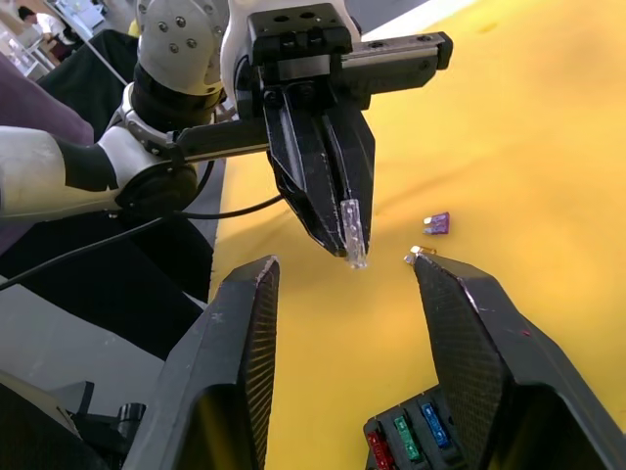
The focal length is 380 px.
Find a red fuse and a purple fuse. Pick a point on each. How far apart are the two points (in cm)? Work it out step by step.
Red fuse: at (379, 447), depth ~ 18.0 cm
Purple fuse: at (437, 222), depth ~ 28.0 cm
Difference in the image plane ~ 12.5 cm
Depth difference = 28.0 - 18.0 = 10.0 cm
Distance = sqrt(difference in the image plane**2 + depth difference**2) = sqrt(12.5**2 + 10.0**2) = 16.0 cm
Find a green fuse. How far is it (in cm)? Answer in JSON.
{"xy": [401, 423], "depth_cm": 18.4}
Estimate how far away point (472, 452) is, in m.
0.07
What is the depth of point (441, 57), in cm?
15.5
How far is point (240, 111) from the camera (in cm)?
16.8
